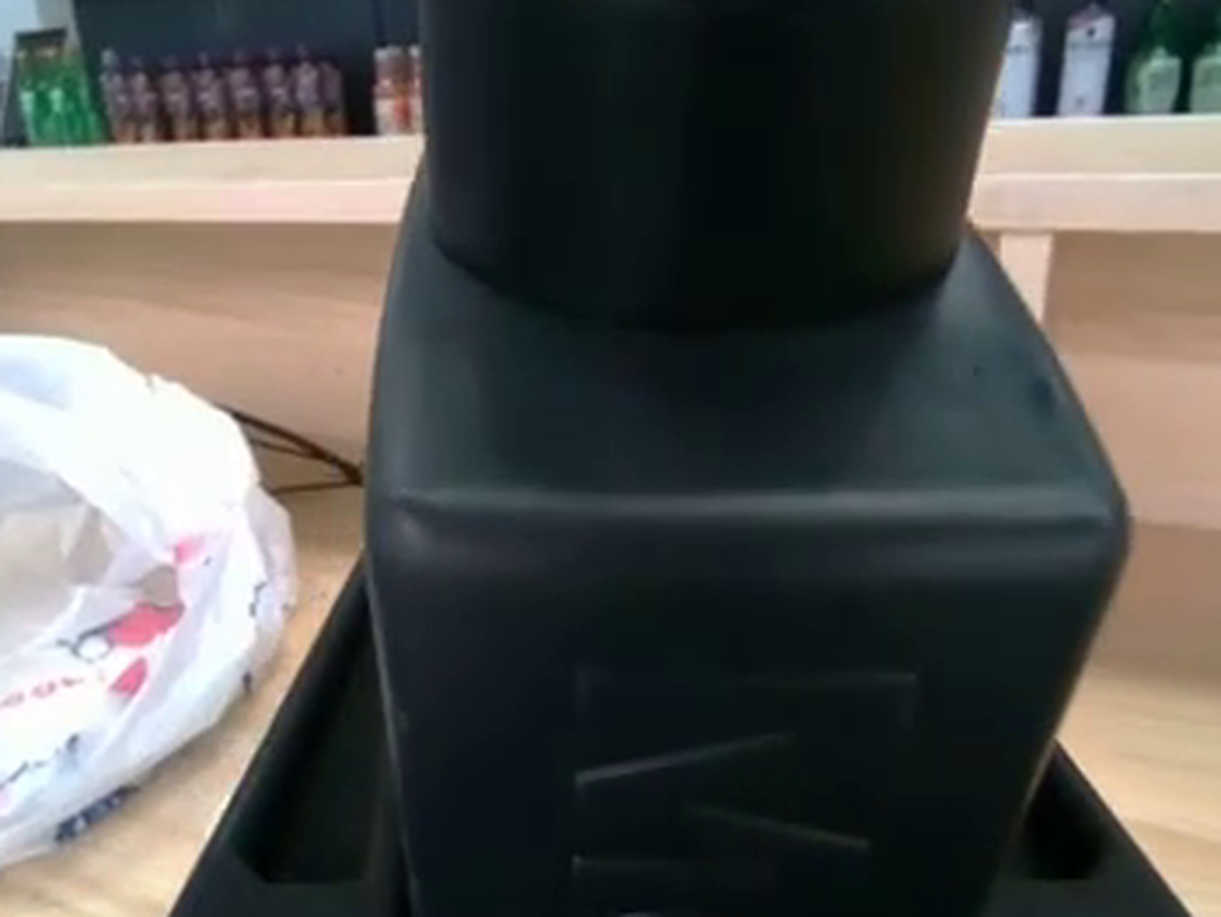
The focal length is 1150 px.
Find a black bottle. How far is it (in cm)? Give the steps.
Position in the image: (751, 517)
Edge pixels: (368, 563), (1118, 563)
Size in pixels = 1118 - 368 = 750 px
Actual size ≈ 3.6 cm
Depth = focal length * actual size / size in pixels = 1150 * 3.6 / 750 = 5.5 cm
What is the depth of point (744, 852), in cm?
6.6
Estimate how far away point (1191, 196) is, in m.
0.37
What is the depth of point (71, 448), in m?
0.54
